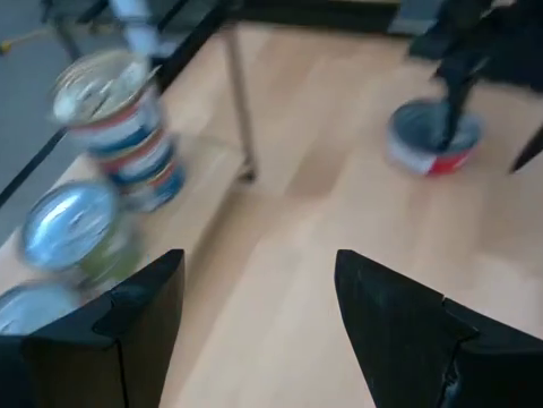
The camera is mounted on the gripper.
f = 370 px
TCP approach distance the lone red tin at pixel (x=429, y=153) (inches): 11
